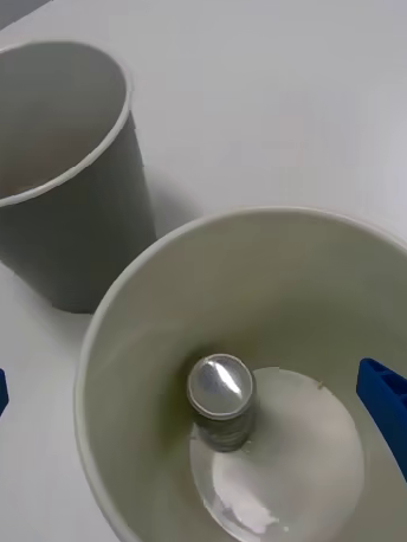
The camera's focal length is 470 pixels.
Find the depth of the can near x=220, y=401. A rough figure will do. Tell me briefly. Approximately 342 mm.
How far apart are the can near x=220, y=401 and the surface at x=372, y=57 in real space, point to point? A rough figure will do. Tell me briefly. approx 586 mm
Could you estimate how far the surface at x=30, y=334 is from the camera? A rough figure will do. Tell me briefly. Maybe 520 mm.
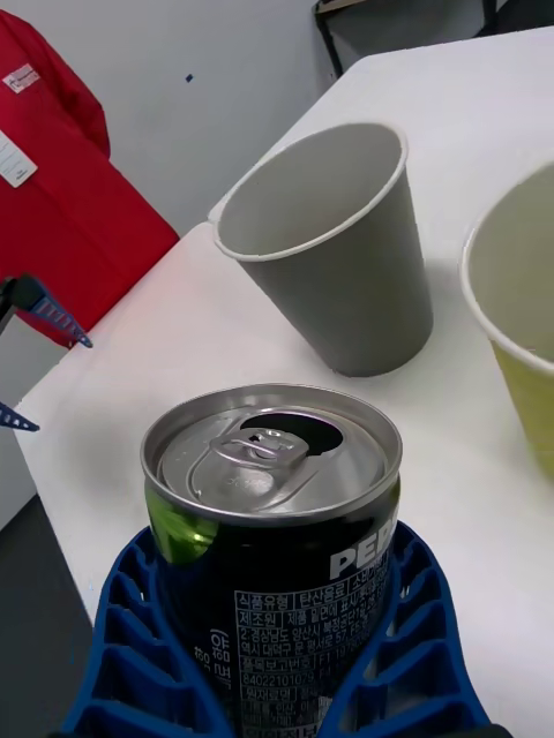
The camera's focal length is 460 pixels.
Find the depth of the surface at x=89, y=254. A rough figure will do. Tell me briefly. Approximately 912 mm.
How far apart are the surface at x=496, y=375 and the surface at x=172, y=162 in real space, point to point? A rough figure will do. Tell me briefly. approx 1664 mm
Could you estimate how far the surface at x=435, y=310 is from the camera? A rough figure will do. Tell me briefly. Maybe 572 mm.
